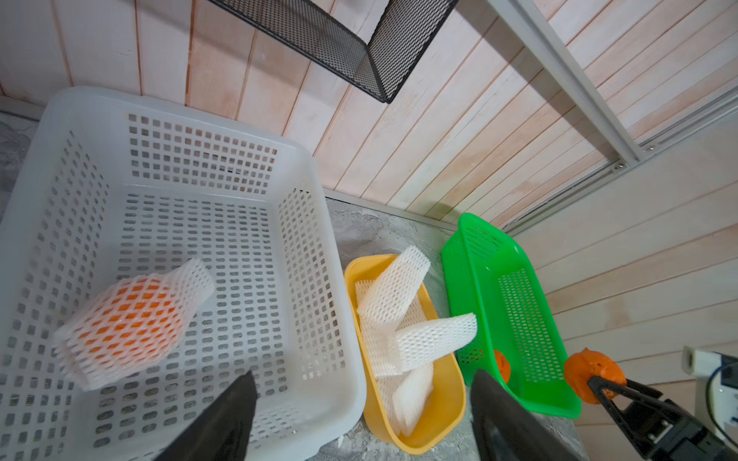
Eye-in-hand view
- Considering only horizontal position, should the netted orange at <127, 319> be moved right or left to be centred in the frame? Format: JSON
- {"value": "right"}
- Compared with 3 cm, is the netted orange at <127, 319> wider? Format: JSON
- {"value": true}
- In this wrist photo, which way must the white perforated basket at <185, 113> be shifted sideways to sit at the horizontal centre? Format: JSON
- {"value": "right"}
